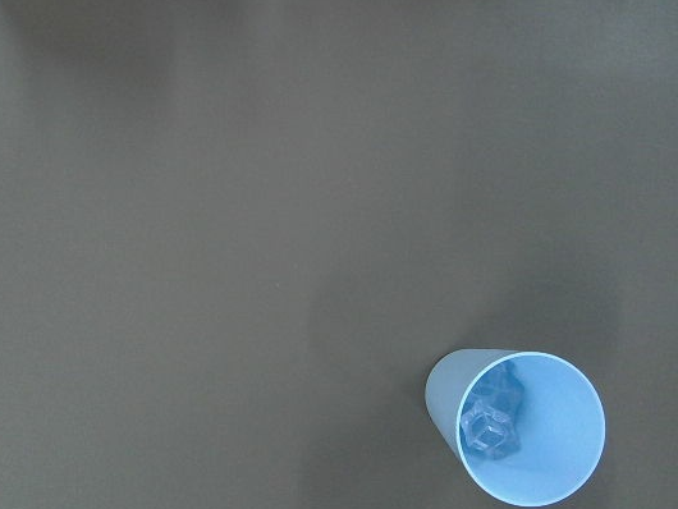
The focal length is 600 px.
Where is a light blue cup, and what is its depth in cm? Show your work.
Pixel: (518, 429)
Endpoints: (516, 352), (516, 505)
Size in pixels = 505 − 352 = 153 px
Real size ≈ 8.8 cm
Distance from the camera = focal length × real size ÷ size in pixels = 600 × 8.8 ÷ 153 = 34.5 cm
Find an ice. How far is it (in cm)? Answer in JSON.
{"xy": [494, 416], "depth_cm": 36.6}
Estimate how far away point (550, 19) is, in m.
0.395
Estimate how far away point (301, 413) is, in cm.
37.1
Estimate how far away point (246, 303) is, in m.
0.373
